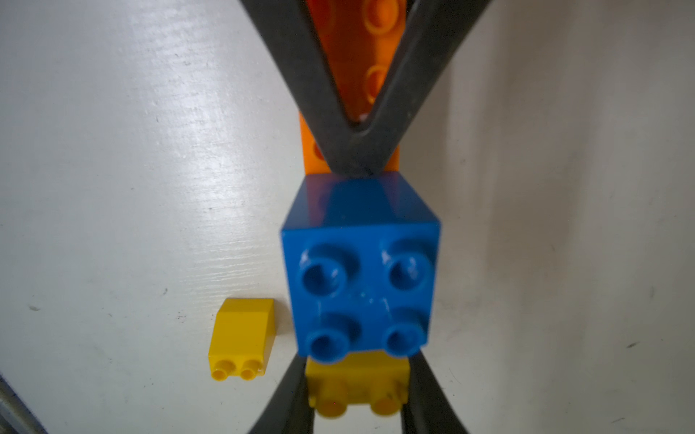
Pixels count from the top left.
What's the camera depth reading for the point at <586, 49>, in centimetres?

13.4 centimetres.

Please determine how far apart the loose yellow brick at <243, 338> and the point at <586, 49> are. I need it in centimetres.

approx 25.2 centimetres

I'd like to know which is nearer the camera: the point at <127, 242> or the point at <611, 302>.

Pretty sure it's the point at <127, 242>.

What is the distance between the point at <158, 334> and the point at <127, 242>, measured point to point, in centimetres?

Looks like 6.8 centimetres.

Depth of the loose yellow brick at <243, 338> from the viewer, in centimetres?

Maybe 15.0 centimetres.

